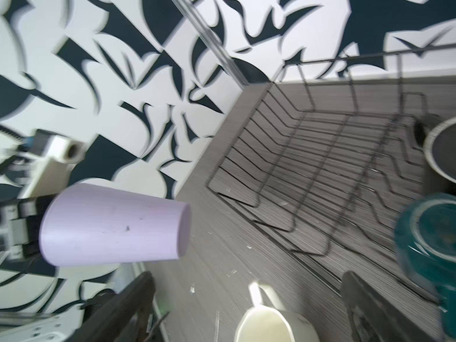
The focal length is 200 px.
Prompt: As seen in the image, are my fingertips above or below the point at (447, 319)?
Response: above

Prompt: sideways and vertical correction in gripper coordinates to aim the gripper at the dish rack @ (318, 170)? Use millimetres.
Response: right 141 millimeters, down 103 millimeters

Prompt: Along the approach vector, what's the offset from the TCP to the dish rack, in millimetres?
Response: 309 millimeters

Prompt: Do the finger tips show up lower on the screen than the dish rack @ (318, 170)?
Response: yes

